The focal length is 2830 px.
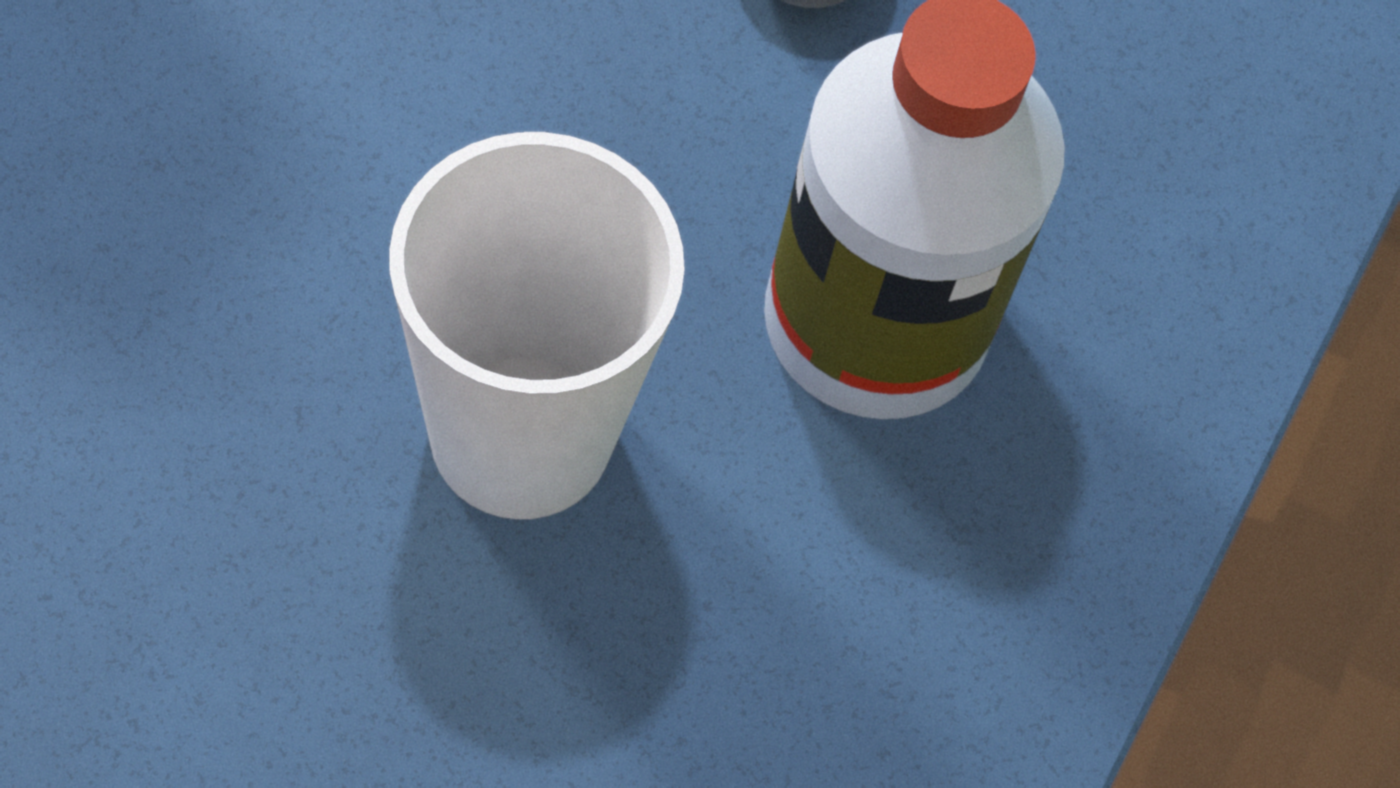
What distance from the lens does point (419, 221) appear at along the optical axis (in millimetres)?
639

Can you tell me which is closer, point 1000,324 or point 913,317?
point 913,317

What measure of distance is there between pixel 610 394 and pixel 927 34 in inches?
4.19

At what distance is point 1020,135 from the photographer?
640mm

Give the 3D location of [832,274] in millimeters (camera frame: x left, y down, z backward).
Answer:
(-32, -28, -675)

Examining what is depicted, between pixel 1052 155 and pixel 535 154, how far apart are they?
0.391ft

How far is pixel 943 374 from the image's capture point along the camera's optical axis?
27.98 inches

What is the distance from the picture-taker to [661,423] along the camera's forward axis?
0.72 m

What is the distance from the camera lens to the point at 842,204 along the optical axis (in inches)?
25.56

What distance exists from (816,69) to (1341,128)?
0.15 m

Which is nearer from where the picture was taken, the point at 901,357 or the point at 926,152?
the point at 926,152

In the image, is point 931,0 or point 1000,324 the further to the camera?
point 1000,324

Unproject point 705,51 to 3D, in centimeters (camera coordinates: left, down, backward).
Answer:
(-0.2, -9.3, -77.1)

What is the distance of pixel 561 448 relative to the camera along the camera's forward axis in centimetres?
65.7

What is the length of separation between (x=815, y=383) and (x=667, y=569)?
0.06 meters

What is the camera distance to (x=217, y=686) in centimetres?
68.2

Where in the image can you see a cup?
(532, 305)

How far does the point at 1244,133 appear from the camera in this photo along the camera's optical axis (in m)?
0.78
